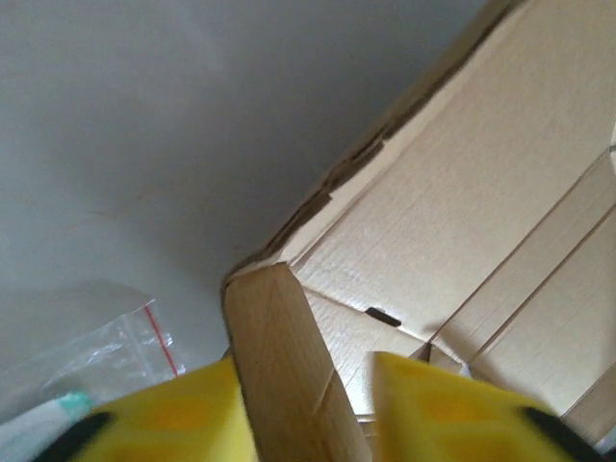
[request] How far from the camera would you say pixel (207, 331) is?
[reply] About 6.3 in from the camera.
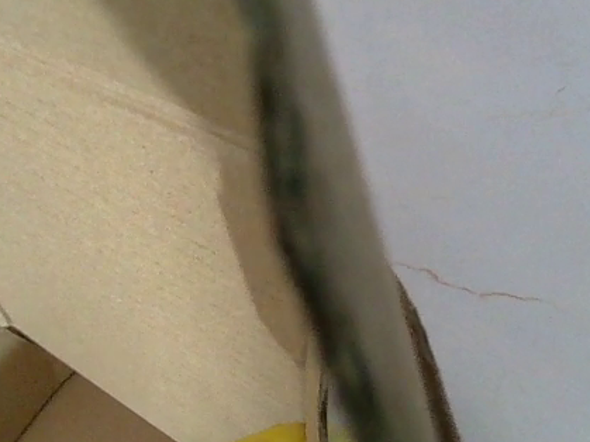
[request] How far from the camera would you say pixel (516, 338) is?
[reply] About 8.7 in from the camera.
